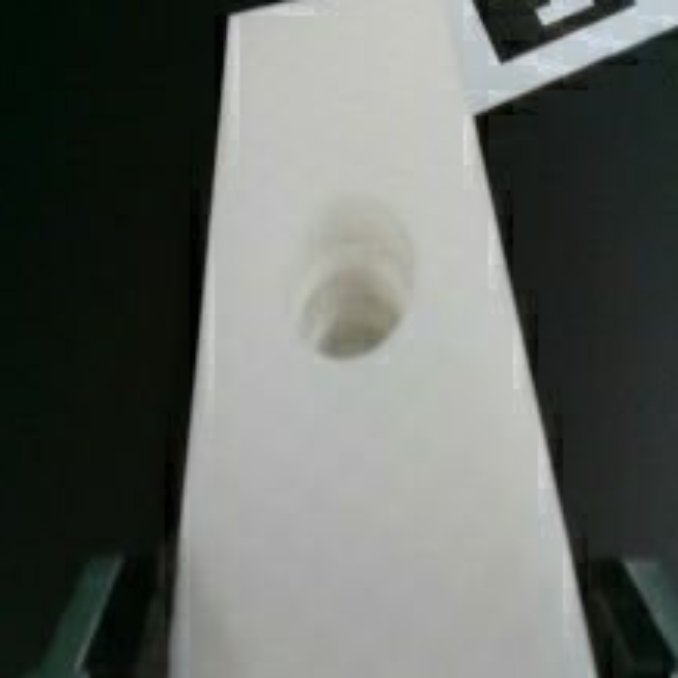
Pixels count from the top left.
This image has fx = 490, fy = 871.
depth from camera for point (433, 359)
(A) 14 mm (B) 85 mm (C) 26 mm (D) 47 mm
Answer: (B) 85 mm
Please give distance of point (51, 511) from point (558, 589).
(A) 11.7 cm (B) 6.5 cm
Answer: (A) 11.7 cm
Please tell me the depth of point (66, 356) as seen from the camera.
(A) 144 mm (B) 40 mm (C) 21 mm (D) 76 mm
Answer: (A) 144 mm
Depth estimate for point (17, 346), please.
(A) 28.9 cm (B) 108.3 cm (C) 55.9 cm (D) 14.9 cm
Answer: (D) 14.9 cm
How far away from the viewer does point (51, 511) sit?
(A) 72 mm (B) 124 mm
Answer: (B) 124 mm
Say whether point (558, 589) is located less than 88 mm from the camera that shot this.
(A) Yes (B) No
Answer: (A) Yes
